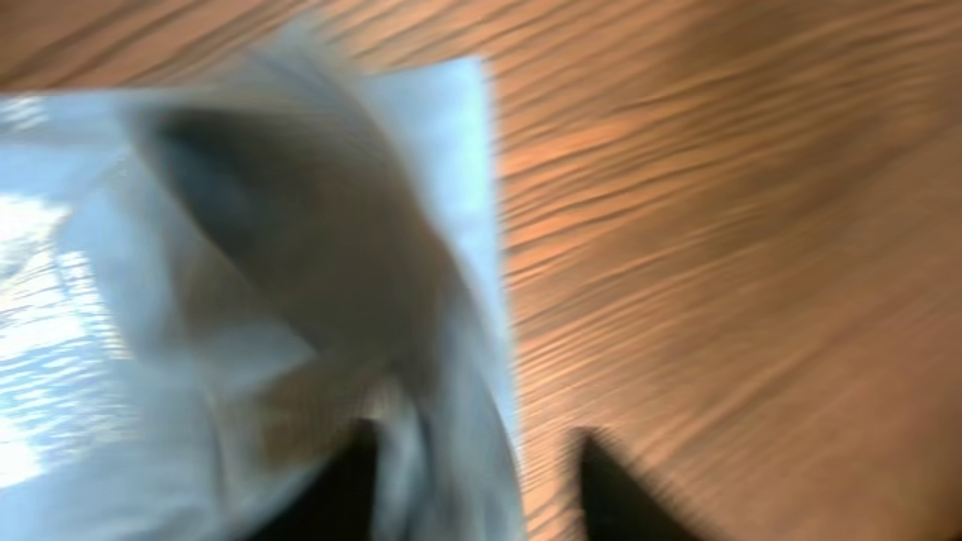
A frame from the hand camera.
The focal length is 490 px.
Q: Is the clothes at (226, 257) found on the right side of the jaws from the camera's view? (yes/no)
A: No.
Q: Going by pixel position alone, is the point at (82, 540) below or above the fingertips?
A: Below.
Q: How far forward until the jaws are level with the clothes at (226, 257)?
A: 10.6 centimeters.
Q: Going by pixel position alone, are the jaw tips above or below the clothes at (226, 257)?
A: Below.
